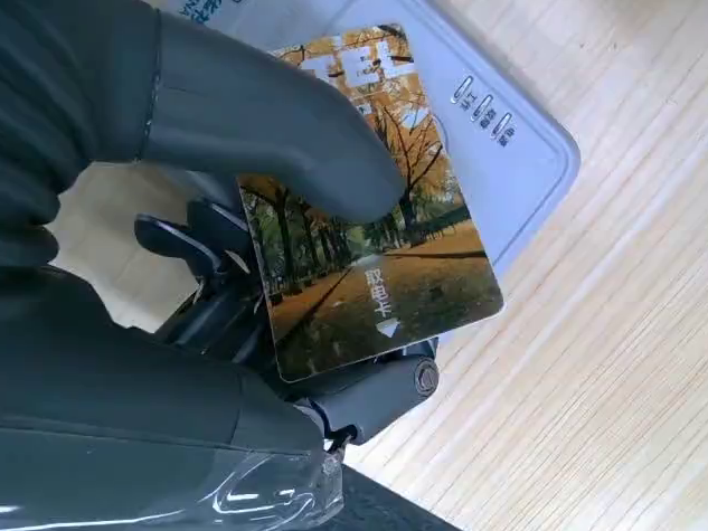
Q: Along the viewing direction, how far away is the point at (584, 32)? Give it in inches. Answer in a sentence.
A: From the viewpoint of this photo, the point at (584, 32) is 6.1 in away.
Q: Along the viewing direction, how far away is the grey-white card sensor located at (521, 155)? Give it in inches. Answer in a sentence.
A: From the viewpoint of this photo, the grey-white card sensor located at (521, 155) is 6.1 in away.
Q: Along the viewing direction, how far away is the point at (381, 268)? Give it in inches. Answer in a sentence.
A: From the viewpoint of this photo, the point at (381, 268) is 4.8 in away.
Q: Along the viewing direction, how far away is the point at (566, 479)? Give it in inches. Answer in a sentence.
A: From the viewpoint of this photo, the point at (566, 479) is 8.2 in away.
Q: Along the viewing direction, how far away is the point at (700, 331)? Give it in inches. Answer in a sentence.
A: From the viewpoint of this photo, the point at (700, 331) is 7.7 in away.
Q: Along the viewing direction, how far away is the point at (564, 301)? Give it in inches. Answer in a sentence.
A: From the viewpoint of this photo, the point at (564, 301) is 7.2 in away.
